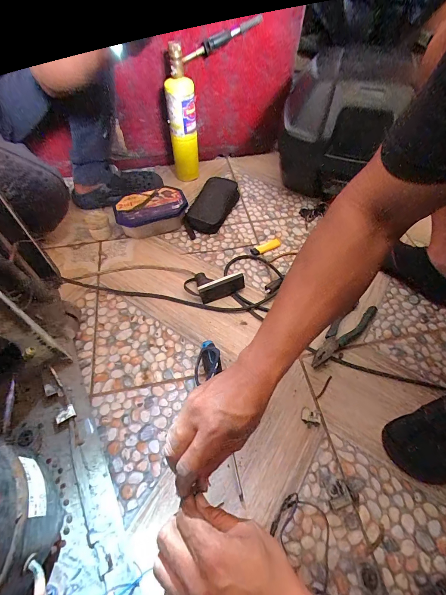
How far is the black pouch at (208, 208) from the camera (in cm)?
78.0
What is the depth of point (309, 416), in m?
0.490
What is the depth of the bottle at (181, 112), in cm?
75.9
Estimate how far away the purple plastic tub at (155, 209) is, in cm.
74.6
